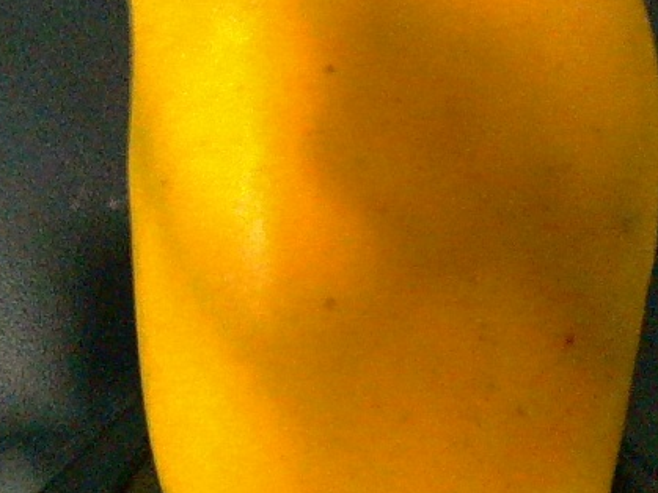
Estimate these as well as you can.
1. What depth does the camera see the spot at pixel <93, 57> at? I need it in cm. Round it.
9
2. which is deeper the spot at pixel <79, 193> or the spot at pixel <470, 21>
spot at pixel <79, 193>
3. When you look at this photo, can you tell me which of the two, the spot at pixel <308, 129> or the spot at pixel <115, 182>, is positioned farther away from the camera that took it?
spot at pixel <115, 182>
